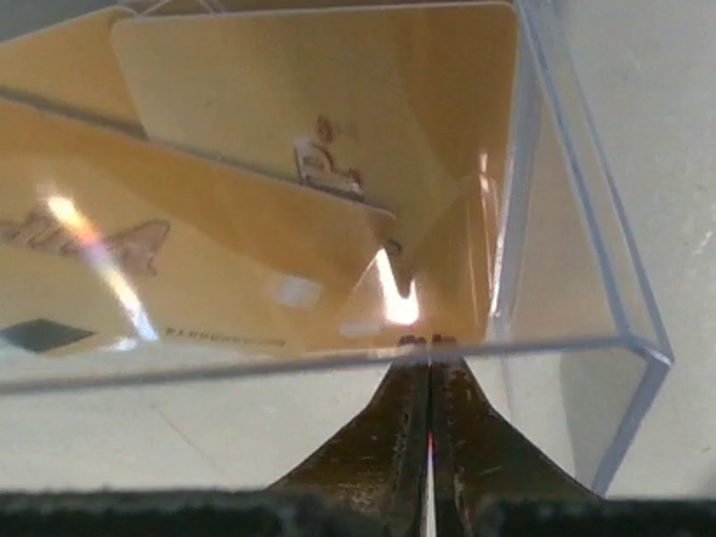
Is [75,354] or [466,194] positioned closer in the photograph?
[466,194]

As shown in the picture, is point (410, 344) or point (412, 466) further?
point (410, 344)

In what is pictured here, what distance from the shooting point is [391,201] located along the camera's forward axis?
0.414 feet

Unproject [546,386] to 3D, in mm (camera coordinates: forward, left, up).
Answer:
(188, -48, -30)

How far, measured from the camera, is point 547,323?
6.13 inches

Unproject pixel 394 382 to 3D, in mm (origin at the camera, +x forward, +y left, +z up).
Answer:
(122, -6, -19)

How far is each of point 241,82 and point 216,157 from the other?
0.014 meters

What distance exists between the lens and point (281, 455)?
0.224m

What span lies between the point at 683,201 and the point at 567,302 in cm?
3.1

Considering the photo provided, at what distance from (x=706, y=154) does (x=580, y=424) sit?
3.60 inches

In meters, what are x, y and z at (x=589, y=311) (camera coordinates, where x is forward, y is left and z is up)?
(0.153, -0.049, -0.009)

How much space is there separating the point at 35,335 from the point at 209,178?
0.170ft

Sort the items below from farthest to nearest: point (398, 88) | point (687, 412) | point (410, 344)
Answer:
point (687, 412) → point (410, 344) → point (398, 88)

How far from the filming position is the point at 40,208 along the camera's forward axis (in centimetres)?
12.5

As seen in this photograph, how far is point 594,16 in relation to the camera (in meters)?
0.109

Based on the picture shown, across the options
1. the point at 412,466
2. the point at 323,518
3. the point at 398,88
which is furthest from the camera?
the point at 398,88

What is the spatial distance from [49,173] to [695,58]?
0.103 metres

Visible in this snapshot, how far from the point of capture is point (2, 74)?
0.369 feet

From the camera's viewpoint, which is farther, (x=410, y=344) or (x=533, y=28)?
(x=410, y=344)

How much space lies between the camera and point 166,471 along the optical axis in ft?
0.758

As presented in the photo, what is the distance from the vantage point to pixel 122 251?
0.129 meters

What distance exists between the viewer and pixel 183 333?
14.4cm
